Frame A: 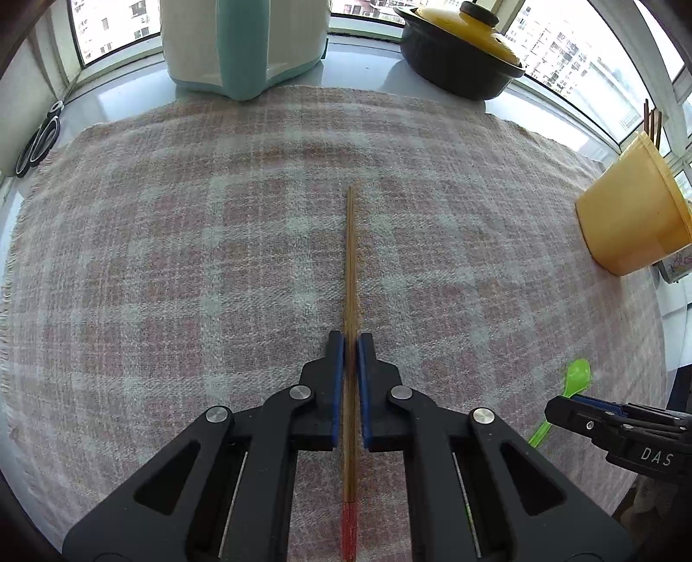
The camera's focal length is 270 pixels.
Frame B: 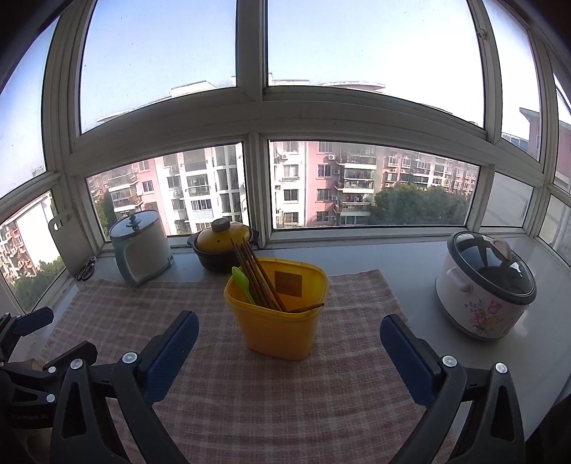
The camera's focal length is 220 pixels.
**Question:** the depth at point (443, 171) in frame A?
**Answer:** 18.6 centimetres

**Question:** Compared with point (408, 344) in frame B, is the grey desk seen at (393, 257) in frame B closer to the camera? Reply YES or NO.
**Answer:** NO

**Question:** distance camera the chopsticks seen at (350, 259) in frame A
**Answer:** 14.3 centimetres

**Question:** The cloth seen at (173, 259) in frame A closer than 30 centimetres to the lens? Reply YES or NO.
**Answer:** YES

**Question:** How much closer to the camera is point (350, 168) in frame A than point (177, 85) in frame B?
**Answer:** 24.5 centimetres

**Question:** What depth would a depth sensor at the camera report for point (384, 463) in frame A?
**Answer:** 10.8 centimetres

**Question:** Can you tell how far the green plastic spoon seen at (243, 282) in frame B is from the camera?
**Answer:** 33.8 centimetres

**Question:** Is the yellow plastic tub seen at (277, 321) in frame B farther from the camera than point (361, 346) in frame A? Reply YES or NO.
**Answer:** YES

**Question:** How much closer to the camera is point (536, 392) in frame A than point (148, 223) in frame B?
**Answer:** 35.9 centimetres

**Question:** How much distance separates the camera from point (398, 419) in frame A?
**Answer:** 7.2 centimetres

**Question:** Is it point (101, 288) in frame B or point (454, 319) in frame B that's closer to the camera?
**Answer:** point (454, 319) in frame B

